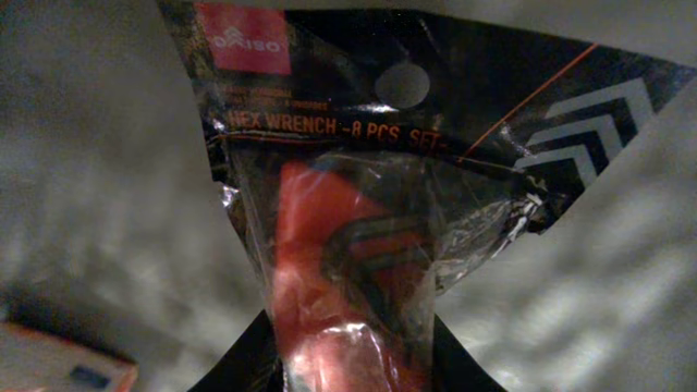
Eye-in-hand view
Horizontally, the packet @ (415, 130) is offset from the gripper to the right.
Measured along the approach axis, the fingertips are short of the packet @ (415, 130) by 0.8 in.
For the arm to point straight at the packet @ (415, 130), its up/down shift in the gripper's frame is 1.8 in up.
